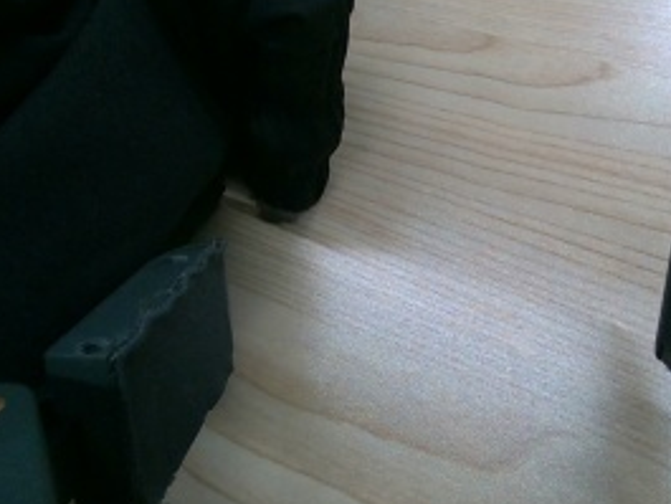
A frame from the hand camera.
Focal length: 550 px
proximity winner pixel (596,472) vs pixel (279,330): Pixel (596,472).
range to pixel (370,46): 0.163 m.
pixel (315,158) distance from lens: 0.132 m.
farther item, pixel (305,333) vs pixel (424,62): Pixel (424,62).
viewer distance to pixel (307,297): 0.133 m.
